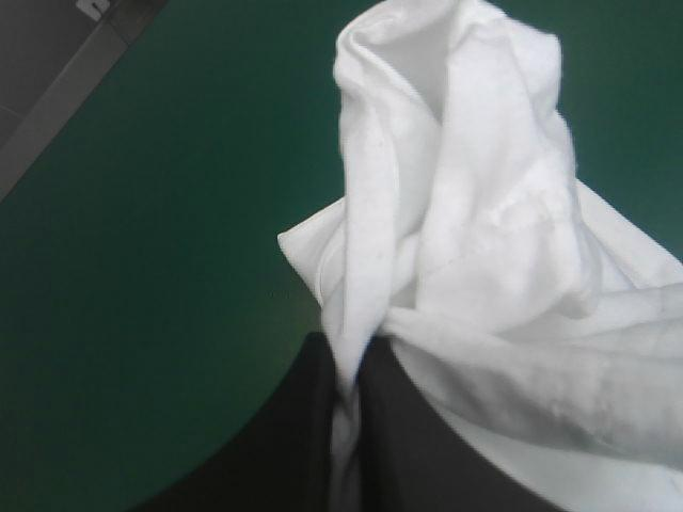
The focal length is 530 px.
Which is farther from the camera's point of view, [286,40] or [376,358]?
[286,40]

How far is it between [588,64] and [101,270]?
40.3cm

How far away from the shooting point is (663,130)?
287 millimetres

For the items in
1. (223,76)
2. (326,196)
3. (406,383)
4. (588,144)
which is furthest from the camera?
(223,76)

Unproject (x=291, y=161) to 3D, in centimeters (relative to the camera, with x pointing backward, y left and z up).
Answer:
(-39.6, 3.7, 5.2)

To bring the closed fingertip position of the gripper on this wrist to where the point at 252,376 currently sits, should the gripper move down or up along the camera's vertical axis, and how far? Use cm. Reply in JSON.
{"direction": "down", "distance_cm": 6.4}

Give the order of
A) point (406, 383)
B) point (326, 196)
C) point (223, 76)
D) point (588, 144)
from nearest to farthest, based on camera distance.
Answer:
point (406, 383) → point (588, 144) → point (326, 196) → point (223, 76)

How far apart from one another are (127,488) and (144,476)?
17 millimetres

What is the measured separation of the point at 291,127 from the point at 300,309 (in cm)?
14.4

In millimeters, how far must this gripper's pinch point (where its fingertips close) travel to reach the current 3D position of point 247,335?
254

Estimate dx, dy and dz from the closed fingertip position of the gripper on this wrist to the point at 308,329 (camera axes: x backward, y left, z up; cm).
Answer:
(-21.9, 2.2, -3.2)

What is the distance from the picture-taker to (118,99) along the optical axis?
53.5 cm

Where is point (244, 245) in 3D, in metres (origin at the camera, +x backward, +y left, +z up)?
(-0.394, 0.071, -0.011)

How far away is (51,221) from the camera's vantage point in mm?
513

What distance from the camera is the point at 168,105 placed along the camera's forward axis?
19.67 inches

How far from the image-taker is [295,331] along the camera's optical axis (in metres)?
0.346

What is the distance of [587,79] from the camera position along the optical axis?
0.318 m

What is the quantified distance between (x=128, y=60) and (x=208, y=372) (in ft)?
1.167

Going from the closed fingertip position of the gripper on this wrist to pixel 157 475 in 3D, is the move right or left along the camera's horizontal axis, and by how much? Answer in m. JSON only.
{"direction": "left", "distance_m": 0.125}

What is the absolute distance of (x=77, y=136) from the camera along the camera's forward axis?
21.41 inches

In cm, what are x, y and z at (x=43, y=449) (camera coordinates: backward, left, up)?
(-41.6, 23.3, -17.1)

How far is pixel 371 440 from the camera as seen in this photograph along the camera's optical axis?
8.3 centimetres

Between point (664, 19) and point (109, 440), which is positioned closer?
point (664, 19)

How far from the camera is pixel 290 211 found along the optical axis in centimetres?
38.4

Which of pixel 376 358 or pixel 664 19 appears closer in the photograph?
pixel 376 358

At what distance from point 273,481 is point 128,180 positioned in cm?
46.8

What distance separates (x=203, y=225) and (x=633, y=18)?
0.327m
